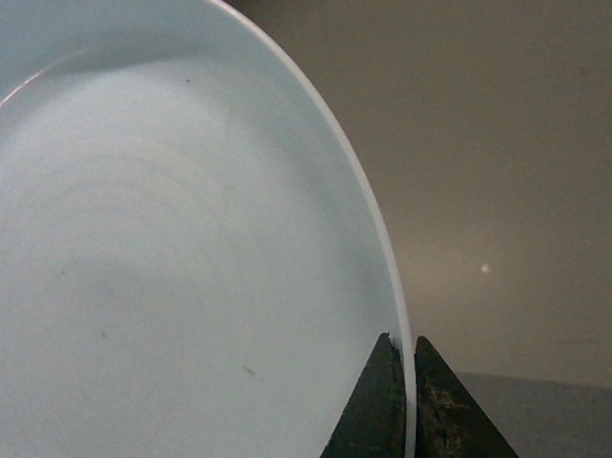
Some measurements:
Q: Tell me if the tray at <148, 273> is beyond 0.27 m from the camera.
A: No.
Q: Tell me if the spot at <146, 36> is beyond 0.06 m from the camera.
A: Yes.
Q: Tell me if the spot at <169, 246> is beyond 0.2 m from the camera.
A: No.
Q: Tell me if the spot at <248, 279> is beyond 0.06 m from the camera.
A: Yes.
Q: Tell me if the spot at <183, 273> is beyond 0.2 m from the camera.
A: No.
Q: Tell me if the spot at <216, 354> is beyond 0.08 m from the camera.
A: Yes.
